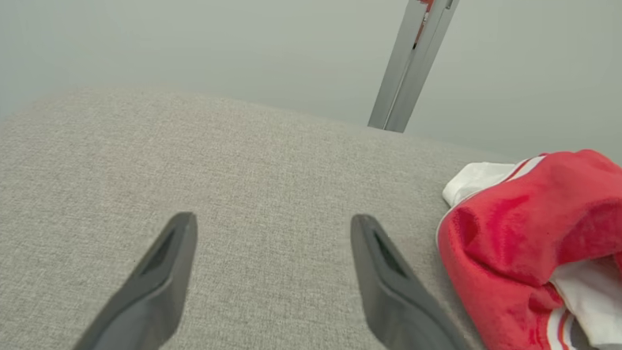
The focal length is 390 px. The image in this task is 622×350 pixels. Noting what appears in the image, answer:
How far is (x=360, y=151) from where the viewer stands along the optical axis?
375 mm

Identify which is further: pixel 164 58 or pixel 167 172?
pixel 164 58

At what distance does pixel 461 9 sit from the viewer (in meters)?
0.669

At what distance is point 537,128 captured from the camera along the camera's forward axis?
766 mm

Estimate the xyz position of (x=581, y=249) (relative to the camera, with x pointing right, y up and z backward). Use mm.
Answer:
(138, -39, -212)

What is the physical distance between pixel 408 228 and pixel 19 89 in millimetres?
848

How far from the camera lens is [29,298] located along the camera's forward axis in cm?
17.1

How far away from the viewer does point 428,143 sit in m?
0.441

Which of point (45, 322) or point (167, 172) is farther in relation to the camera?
point (167, 172)

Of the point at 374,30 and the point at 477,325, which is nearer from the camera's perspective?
the point at 477,325

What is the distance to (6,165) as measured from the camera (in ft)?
0.841

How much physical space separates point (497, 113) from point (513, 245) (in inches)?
23.58

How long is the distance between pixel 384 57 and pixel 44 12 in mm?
624

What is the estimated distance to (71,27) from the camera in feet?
2.242

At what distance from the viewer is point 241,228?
243mm

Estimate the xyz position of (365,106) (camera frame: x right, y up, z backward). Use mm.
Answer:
(99, 127, -753)

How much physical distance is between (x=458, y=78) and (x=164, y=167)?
59.5 centimetres

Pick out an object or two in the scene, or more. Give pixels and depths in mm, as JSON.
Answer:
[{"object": "garment", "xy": [586, 249], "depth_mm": 210}]
